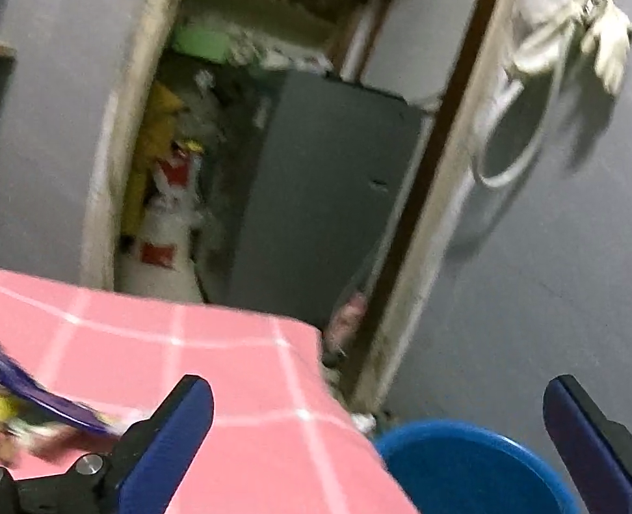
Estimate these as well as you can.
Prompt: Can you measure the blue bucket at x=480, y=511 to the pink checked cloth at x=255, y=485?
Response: roughly 16.3 inches

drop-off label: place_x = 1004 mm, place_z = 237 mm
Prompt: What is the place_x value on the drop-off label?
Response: The place_x value is 1004 mm.

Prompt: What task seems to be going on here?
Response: The gripper may be picking up or moving items on the pink cloth, but the exact task isn't clear from this one photo.

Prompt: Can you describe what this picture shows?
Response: A tilted, slightly blurry indoor view shows a pink checked cloth over a flat surface, a blue round container beside it, grey walls, and a doorway with a large grey cabinet-like object and some bags behind it.

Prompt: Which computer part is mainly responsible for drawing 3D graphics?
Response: The graphics card, or GPU.

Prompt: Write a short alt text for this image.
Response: Gripper fingers in front of a pink checked cloth and a blue tub, near a doorway in a grey-walled room.

